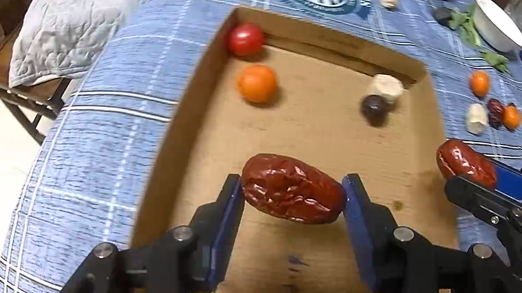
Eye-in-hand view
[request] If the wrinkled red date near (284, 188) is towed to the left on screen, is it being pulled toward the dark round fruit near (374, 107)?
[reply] no
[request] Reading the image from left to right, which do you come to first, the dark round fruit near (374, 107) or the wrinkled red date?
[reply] the wrinkled red date
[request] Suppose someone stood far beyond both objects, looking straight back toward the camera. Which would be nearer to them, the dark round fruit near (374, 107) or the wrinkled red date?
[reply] the dark round fruit
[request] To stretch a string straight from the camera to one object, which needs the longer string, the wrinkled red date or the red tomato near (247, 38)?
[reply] the red tomato
